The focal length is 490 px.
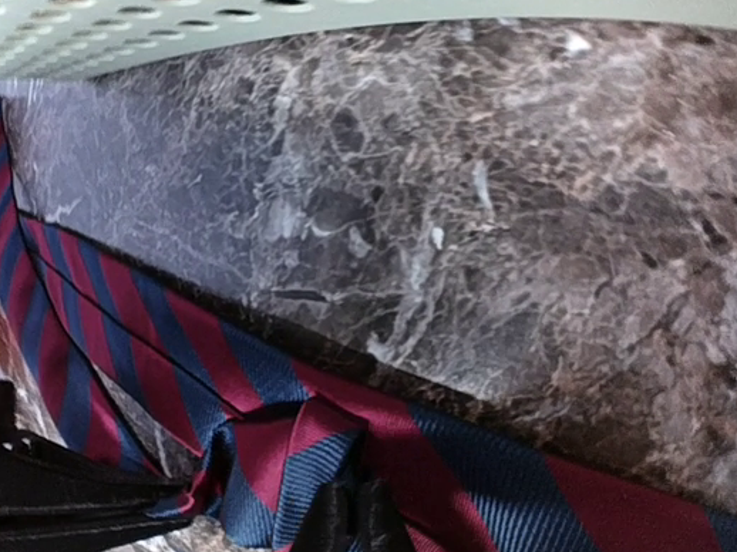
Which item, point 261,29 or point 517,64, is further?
point 261,29

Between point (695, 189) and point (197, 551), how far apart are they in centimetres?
19.7

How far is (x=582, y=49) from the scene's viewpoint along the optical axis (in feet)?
0.237

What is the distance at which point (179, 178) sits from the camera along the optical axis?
0.469 ft

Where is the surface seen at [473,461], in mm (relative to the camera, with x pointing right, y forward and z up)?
(20, 88, -36)

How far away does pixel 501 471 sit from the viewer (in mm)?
85

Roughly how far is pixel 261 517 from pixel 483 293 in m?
0.078

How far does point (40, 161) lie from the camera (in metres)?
0.236

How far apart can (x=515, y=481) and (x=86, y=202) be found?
20.2 cm

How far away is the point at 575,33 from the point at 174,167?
123mm

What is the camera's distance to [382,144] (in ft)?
0.324

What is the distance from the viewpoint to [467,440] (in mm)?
89

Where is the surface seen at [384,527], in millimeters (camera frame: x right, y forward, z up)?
(3, 75, -43)

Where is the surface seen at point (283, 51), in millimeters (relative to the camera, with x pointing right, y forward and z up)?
(-21, 112, 56)

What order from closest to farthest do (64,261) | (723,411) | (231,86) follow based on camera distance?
(723,411) < (231,86) < (64,261)

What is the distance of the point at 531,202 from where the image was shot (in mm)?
82

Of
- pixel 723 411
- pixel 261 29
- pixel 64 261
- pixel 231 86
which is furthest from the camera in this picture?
pixel 64 261

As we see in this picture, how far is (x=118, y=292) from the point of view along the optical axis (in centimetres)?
16.8

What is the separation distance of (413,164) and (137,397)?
0.453ft

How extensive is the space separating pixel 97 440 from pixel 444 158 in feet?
0.655

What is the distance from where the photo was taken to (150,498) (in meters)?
0.137

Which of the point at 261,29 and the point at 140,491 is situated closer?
the point at 261,29

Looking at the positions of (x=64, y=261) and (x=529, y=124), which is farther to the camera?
(x=64, y=261)
